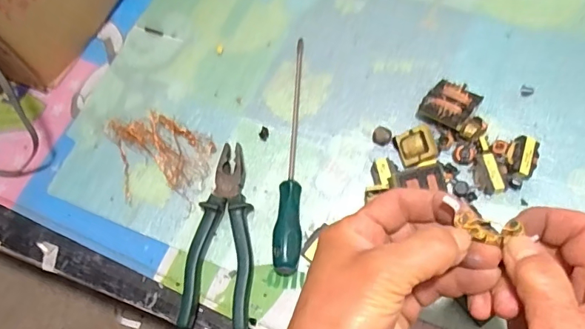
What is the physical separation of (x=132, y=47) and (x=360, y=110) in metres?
0.32

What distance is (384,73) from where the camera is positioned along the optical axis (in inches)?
21.63

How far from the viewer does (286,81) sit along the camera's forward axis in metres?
0.56

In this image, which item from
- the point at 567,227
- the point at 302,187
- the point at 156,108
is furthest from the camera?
the point at 156,108

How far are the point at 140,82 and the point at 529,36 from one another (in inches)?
18.69

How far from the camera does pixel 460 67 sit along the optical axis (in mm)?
535

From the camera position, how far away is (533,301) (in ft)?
0.68

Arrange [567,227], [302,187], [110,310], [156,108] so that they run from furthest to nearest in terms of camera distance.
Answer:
[110,310]
[156,108]
[302,187]
[567,227]

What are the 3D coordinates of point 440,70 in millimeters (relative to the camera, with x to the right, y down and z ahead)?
(172, -109, 536)

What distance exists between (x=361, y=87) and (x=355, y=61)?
38 millimetres

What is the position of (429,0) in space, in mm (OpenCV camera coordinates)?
(171, -205, 579)

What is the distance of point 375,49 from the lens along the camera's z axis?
56.5 cm

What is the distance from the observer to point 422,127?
48.4cm

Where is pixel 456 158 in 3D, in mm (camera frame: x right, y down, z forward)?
(174, -6, 491)

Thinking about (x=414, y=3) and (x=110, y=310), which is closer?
(x=414, y=3)

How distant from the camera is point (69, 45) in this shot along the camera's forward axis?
1.989 feet

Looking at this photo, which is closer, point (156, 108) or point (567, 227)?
point (567, 227)

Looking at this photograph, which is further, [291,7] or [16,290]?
[16,290]

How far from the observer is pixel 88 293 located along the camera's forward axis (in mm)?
786

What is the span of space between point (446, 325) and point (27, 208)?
48.7 cm

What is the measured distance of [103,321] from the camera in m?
0.77

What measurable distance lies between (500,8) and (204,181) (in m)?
0.41

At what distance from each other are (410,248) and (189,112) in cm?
39.8
